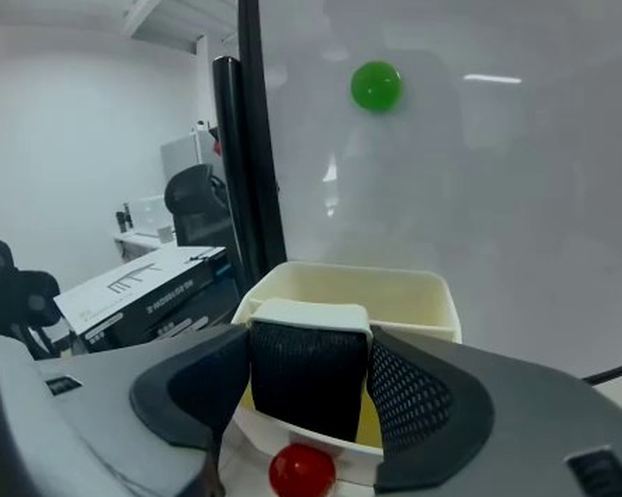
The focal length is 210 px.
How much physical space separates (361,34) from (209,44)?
3188 mm

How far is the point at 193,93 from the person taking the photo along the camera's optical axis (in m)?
1.96

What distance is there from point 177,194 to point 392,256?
34.05 inches

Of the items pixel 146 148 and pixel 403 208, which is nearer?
pixel 403 208

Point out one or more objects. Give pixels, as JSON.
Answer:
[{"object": "box", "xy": [413, 295]}, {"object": "eraser", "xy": [308, 378]}, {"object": "whiteboard", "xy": [507, 141]}]

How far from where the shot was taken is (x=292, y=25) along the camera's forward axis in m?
0.10

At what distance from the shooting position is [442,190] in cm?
11.7

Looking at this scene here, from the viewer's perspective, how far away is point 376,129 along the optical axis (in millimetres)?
117

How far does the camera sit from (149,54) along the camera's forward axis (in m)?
1.37

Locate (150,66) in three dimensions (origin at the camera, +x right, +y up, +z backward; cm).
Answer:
(-175.3, 188.1, -144.5)

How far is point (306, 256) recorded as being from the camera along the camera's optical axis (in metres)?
0.17

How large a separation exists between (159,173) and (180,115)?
28.76 inches

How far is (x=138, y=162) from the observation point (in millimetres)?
1659

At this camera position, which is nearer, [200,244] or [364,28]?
[364,28]

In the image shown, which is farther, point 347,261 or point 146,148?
point 146,148

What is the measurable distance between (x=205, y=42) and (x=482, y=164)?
3284 mm

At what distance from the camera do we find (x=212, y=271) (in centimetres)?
64.8

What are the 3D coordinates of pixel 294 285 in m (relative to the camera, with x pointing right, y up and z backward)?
(-0.013, -0.029, -0.163)
